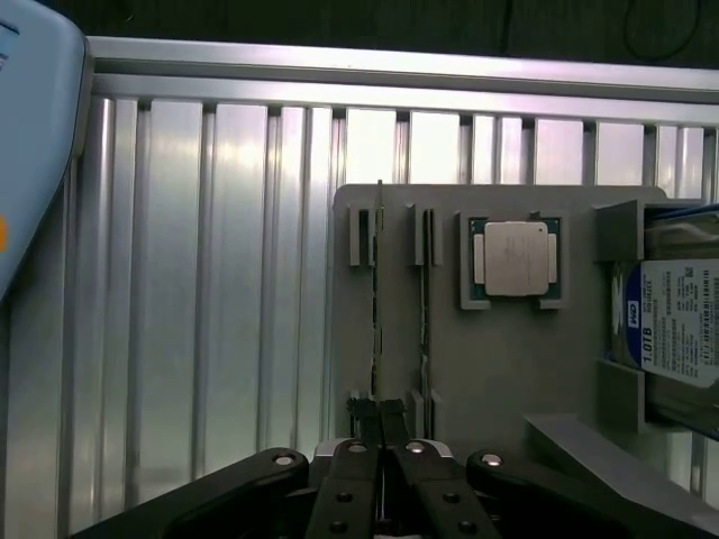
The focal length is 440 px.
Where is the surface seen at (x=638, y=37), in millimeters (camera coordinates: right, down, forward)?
(739, -626, 1154)

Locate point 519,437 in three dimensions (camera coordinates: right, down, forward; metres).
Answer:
(0.098, 0.099, 0.267)

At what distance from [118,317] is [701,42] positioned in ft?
5.00

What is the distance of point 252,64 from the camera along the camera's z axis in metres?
0.27

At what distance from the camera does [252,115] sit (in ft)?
0.89

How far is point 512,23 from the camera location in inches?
44.68

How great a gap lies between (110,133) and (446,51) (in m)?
1.06

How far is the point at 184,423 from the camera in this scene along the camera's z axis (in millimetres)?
267

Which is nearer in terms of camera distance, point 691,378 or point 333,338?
point 691,378

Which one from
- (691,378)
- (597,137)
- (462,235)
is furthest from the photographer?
(597,137)

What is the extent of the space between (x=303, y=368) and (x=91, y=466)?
0.464 ft

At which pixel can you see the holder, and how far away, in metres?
(506, 370), 0.267 metres

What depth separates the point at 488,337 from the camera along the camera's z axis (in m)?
0.27

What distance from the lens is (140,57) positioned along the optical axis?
0.870 ft

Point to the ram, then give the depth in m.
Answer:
(378, 281), 0.263 m

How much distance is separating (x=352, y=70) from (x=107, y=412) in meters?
0.26

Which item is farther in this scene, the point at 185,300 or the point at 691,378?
the point at 185,300

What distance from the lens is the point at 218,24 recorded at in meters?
1.09

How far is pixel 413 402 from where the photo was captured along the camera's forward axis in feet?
0.84
